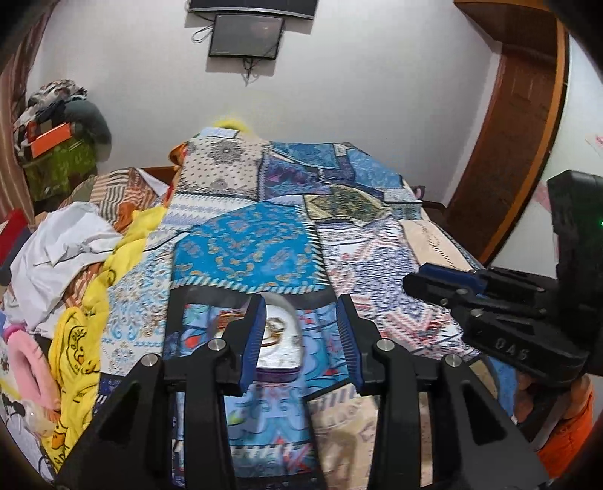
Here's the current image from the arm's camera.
Comparing the shallow white dish at pixel (281, 339) with the patchwork bedspread at pixel (245, 241), the nearer to the camera is the shallow white dish.
Between the surface at (339, 352) and the surface at (433, 294), the lens is nearest to the surface at (433, 294).
Seen from the camera, the surface at (127, 184) lies at a depth of 72.8 cm.
From the lens, the surface at (196, 172) is about 55.5 cm away.
